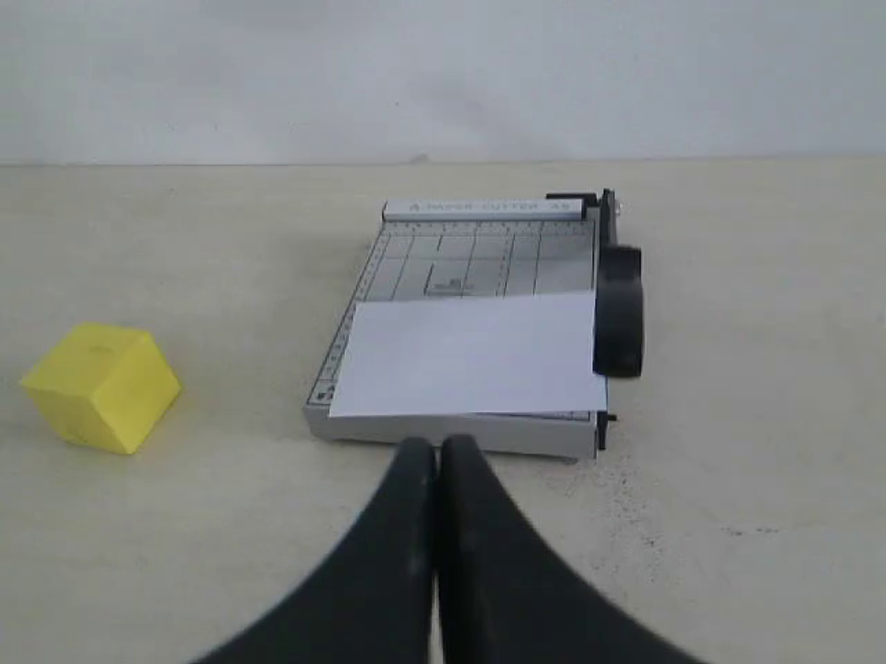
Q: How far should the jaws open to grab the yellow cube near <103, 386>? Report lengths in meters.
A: Around 0.088 meters.
